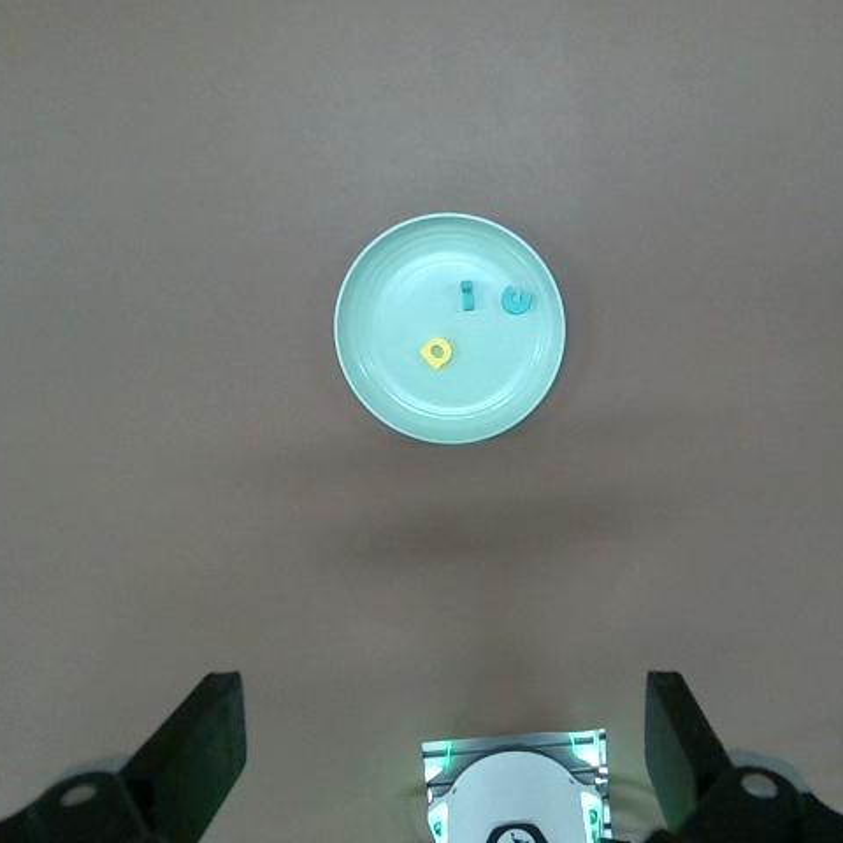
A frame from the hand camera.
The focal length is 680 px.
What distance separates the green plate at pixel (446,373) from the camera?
Around 61.2 cm
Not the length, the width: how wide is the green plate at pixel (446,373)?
Around 19.6 cm
